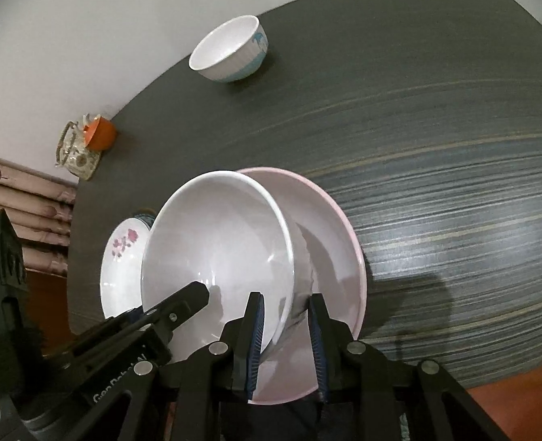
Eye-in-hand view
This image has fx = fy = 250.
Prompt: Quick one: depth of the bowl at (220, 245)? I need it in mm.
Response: roughly 176 millimeters

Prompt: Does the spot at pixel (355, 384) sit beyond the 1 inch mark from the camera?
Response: yep

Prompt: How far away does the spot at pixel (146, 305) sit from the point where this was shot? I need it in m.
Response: roughly 0.149 meters

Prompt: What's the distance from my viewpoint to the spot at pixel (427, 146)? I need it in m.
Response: roughly 0.176 meters

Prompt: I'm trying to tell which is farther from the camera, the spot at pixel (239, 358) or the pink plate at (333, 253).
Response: the pink plate at (333, 253)

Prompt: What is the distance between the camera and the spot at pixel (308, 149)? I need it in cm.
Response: roughly 22.9 centimeters

